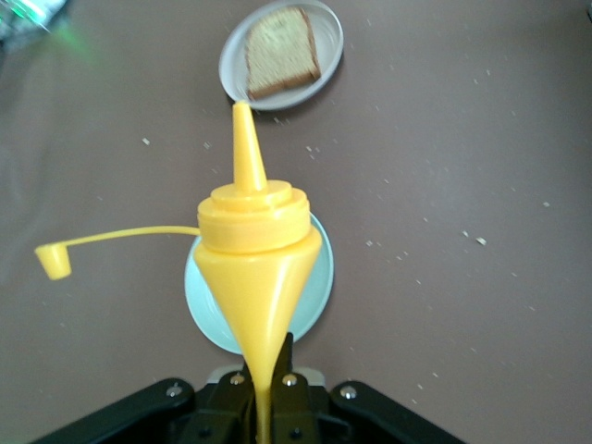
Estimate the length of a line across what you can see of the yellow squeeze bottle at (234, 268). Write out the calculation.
True span ≈ 4.0 cm
Endpoints: (194, 258), (304, 286)
Span in pixels = sqrt((304 - 194)^2 + (286 - 258)^2) = 114 px
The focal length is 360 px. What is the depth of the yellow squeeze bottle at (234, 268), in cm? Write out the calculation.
Depth = focal length * true span / span in pixels = 360 * 4.0 / 114 = 12.6 cm
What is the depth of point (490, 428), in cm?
33.7
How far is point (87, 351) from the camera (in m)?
0.515
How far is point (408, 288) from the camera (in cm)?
40.0
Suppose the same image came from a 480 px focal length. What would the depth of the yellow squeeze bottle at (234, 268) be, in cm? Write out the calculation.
Depth = focal length * true span / span in pixels = 480 * 4.0 / 114 = 16.8 cm
